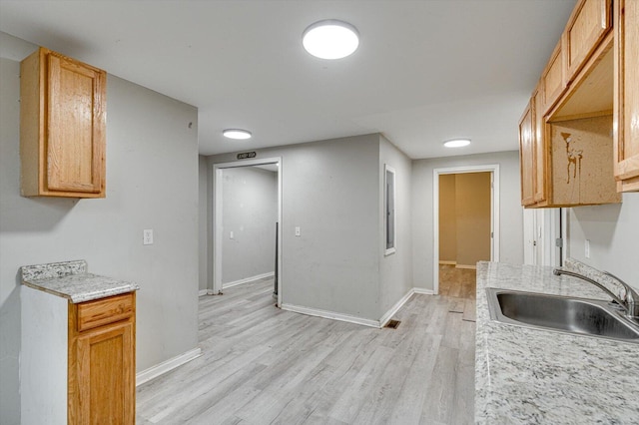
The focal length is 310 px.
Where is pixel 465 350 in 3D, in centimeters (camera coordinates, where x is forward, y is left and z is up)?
(302, -143, -135)

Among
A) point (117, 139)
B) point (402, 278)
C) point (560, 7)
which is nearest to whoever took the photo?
point (560, 7)

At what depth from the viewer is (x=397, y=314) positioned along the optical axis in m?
4.20

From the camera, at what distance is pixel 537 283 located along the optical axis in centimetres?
201

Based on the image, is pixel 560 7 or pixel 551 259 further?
pixel 551 259

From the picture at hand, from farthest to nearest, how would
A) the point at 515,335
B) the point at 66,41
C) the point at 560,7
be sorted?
1. the point at 66,41
2. the point at 560,7
3. the point at 515,335

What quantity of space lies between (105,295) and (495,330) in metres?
1.86

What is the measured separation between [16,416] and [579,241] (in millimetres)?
3912

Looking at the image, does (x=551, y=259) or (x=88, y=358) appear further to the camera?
(x=551, y=259)

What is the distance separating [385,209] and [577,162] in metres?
2.29

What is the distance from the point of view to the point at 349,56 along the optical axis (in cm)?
201

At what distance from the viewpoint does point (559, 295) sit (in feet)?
5.60

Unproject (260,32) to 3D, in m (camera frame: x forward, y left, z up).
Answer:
(1.75, 0.34, 1.02)

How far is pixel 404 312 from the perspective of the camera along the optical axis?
4.28 meters

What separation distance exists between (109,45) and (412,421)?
303cm

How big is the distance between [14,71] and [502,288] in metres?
3.16

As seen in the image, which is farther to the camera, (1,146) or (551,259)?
(551,259)

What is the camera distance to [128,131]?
2361 mm

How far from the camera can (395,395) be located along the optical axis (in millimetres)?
2275

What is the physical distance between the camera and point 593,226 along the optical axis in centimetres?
207

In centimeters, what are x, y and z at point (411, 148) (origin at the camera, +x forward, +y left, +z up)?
(459, -137, 96)

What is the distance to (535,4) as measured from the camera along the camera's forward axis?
4.98 feet

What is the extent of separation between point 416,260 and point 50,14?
17.3ft
